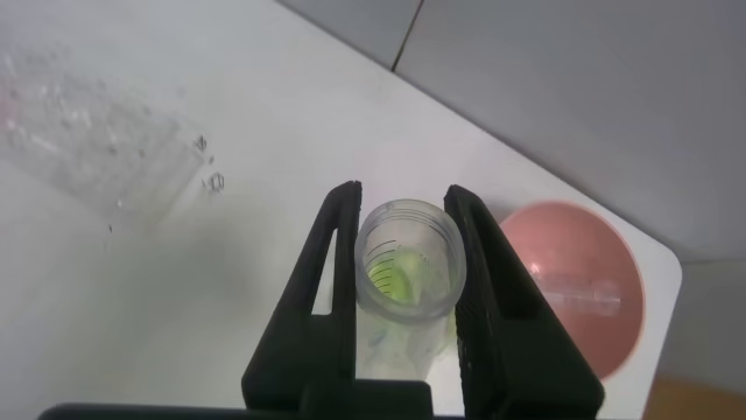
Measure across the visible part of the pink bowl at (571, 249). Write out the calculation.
Real span ≈ 13.5 cm
Opposite edges: (542, 203), (633, 345)
Span in pixels = √((633 − 542)² + (345 − 203)²) = 169 px
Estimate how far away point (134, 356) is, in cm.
29.9
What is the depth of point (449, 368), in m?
0.344
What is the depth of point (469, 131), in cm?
39.6
